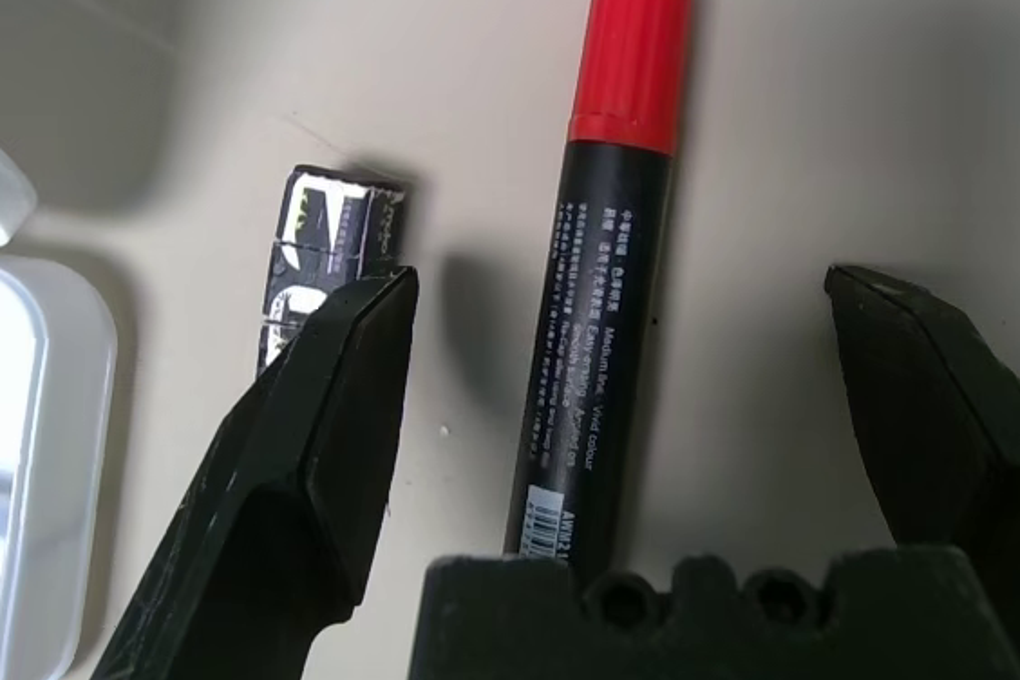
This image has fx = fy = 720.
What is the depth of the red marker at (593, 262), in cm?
11.8
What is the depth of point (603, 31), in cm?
11.8
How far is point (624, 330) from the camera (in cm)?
11.7
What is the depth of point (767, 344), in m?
0.123
